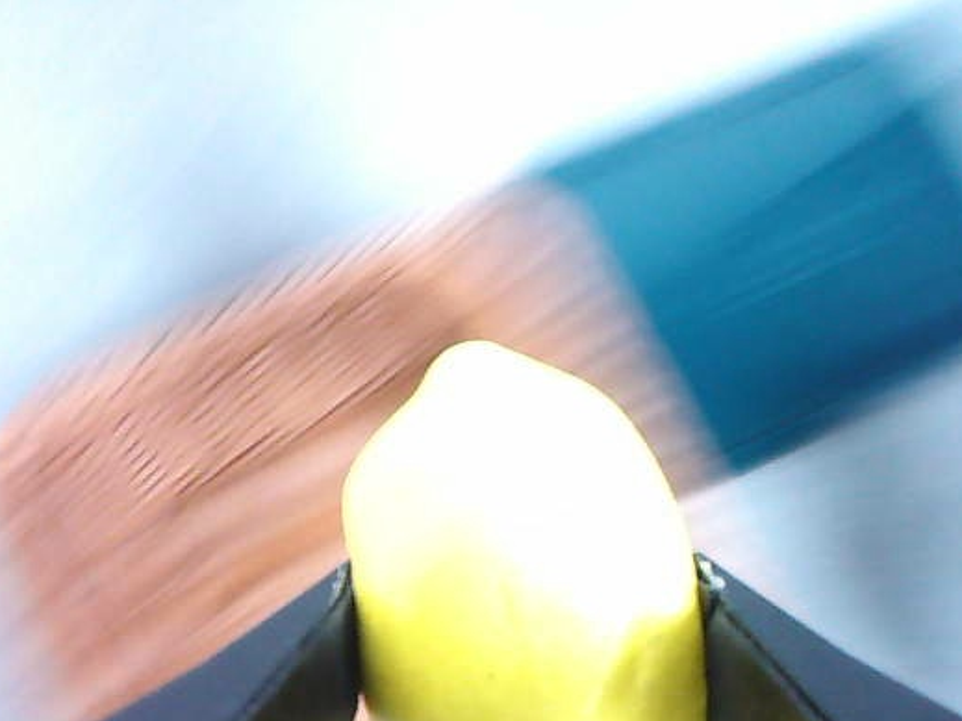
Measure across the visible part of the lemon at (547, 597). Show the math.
True size ≈ 4.6 cm
Endpoints: (359, 620), (694, 580)
Apparent size = √((694 - 359)² + (620 - 580)²) = 337 px
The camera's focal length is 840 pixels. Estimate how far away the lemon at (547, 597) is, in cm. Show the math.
Distance from the camera = focal length × true size / apparent size = 840 × 4.6 / 337 = 11.5 cm
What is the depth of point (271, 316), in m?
0.28
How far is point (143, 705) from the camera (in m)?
0.09
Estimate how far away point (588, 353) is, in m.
0.31
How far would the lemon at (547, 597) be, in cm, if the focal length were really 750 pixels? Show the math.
Distance from the camera = focal length × true size / apparent size = 750 × 4.6 / 337 = 10.2 cm
